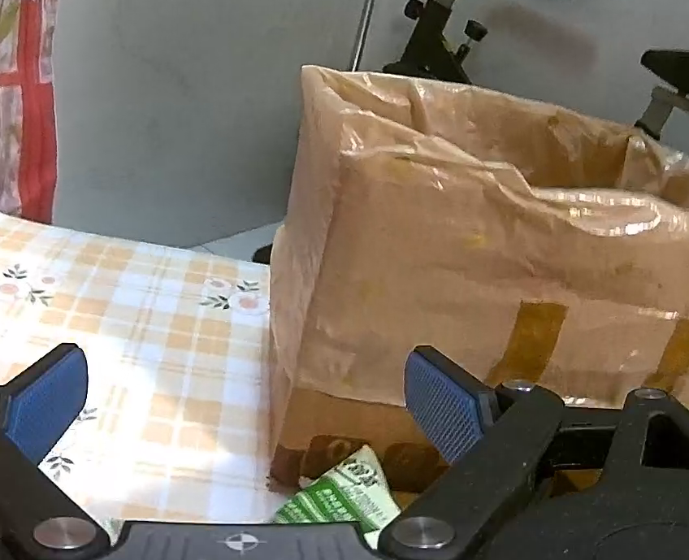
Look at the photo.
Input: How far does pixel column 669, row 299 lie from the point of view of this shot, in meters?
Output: About 0.308 m from the camera.
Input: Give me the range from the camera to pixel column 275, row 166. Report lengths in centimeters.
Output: It's roughly 166.7 cm from the lens.
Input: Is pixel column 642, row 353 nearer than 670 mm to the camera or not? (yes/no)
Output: Yes.
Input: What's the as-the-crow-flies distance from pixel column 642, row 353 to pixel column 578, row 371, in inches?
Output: It comes to 1.7 in.
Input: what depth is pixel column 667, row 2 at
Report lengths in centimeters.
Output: The camera is 120.9 cm from pixel column 667, row 2.
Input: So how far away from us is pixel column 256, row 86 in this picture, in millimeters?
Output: It's roughly 1476 mm from the lens.
